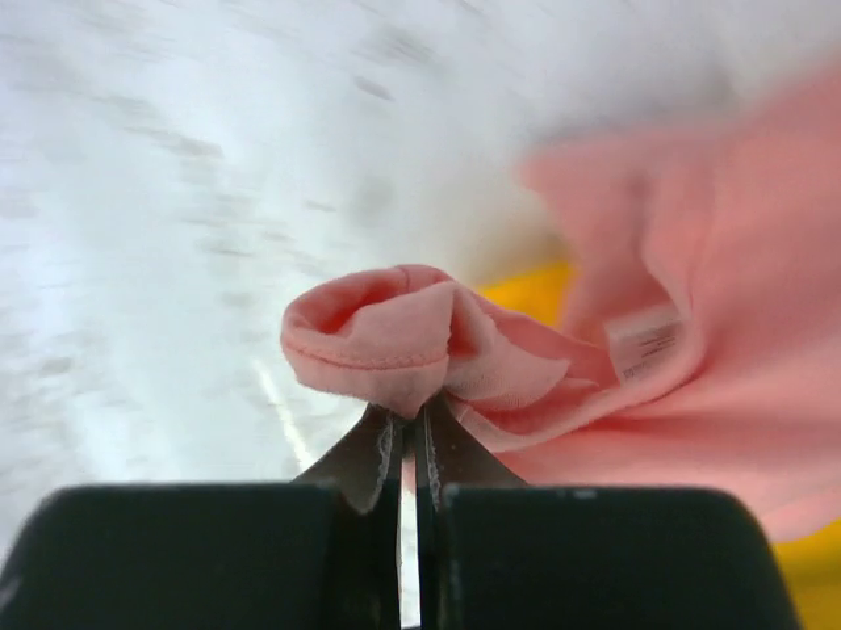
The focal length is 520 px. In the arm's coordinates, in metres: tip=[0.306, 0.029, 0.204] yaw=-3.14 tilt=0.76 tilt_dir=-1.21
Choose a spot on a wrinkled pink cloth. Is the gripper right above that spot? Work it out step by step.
Wrinkled pink cloth: pixel (687, 370)
Where the gripper would land: (502, 307)
Offset right in the picture ≈ 0.096 m
Offset up in the picture ≈ -0.022 m
Picture right, in the arm's axes = (cos(yaw), sin(yaw)) = (cos(-3.14), sin(-3.14)) = (-1.000, -0.002)
Picture up, in the arm's axes = (-sin(yaw), cos(yaw)) = (0.002, -1.000)
Move = offset right × picture right + offset up × picture up = 0.096 × (-1.000, -0.002) + (-0.022) × (0.002, -1.000) = (-0.096, 0.022) m
Goal = tip + move = (0.306, 0.029) + (-0.096, 0.022) = (0.210, 0.051) m
Length of the move = √((-0.096)² + 0.022²) = 0.098 m
Lined up (within 0.02 m)? 0.098 ≥ 0.02, so no
